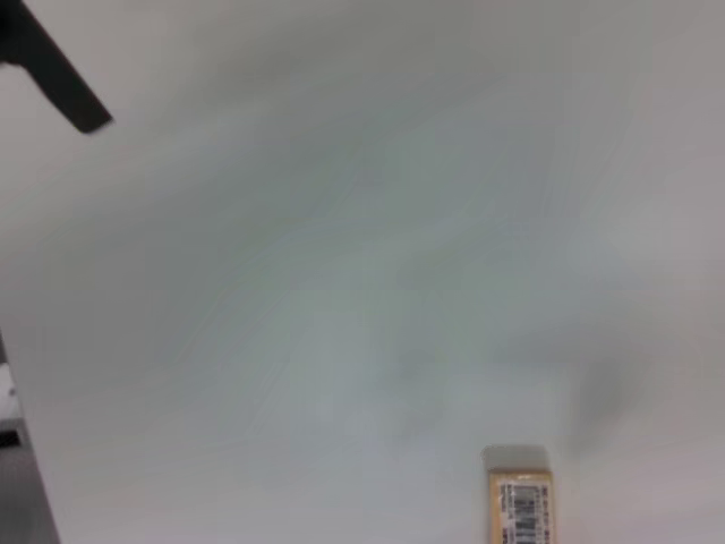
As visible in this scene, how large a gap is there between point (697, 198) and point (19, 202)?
28.2cm

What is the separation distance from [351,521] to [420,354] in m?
0.068

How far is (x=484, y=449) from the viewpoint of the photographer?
25.5 cm

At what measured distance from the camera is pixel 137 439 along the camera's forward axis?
0.914ft

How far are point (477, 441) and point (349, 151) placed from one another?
0.127 metres

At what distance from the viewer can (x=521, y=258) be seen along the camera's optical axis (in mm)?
264

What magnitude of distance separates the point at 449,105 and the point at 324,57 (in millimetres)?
59

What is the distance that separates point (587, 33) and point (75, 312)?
24.1 centimetres

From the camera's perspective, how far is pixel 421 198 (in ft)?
0.905

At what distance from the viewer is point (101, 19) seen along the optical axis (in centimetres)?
31.8

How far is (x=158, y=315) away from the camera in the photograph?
0.941ft

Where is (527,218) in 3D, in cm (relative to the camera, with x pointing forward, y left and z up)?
(26.7, -6.1, 2.2)

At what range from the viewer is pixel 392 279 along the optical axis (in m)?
0.272

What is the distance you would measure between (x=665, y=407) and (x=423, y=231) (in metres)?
0.109

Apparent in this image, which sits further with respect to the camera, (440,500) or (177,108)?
(177,108)

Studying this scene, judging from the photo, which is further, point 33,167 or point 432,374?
point 33,167

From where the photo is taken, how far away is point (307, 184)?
0.937 ft

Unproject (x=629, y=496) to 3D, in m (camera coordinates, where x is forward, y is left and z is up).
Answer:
(0.244, -0.091, -0.079)

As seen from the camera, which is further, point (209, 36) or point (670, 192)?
point (209, 36)

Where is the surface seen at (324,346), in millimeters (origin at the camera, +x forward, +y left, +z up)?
(272, 18, -29)

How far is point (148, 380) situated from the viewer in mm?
282
